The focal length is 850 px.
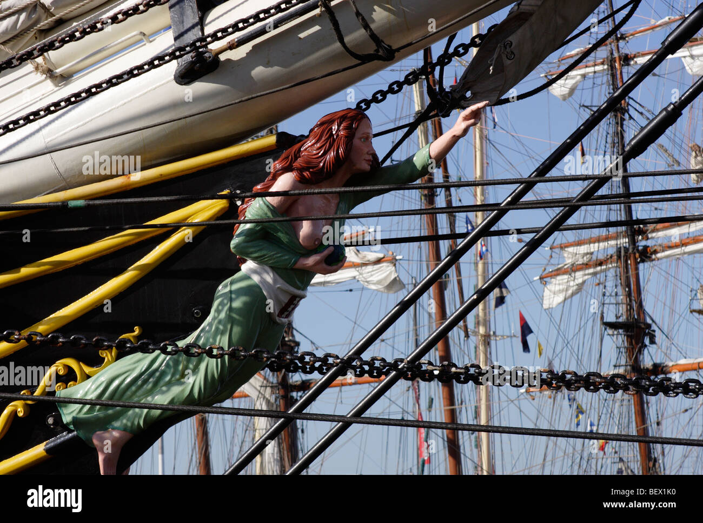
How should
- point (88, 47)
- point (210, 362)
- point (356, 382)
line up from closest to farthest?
point (210, 362), point (88, 47), point (356, 382)

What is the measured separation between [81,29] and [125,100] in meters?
0.37

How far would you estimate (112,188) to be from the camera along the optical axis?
12.8 ft

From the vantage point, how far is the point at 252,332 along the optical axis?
352 centimetres

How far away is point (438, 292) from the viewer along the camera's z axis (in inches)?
749

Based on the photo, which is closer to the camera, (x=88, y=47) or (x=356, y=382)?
(x=88, y=47)

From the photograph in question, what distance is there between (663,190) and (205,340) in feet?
6.16

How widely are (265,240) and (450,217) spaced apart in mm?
15950

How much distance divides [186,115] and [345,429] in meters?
1.48

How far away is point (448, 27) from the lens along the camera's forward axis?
3434 millimetres

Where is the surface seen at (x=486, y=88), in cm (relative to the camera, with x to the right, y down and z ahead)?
(54, -69, 341)

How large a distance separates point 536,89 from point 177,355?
1.98 metres

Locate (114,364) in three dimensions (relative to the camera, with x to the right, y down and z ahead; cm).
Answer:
(-102, 44, 367)

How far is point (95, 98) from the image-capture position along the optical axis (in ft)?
12.9

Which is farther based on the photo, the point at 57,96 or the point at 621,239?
the point at 621,239

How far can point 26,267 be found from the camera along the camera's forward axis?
393 cm

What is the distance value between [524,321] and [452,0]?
59.0ft

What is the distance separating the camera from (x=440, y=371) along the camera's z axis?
10.1ft

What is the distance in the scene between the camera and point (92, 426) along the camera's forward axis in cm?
359

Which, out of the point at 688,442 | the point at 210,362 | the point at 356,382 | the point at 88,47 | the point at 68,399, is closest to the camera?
the point at 688,442

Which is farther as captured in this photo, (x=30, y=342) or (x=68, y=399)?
(x=30, y=342)

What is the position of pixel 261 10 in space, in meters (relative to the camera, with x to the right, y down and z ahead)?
(-0.37, -1.02, 3.46)

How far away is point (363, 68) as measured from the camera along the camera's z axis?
3.69 meters
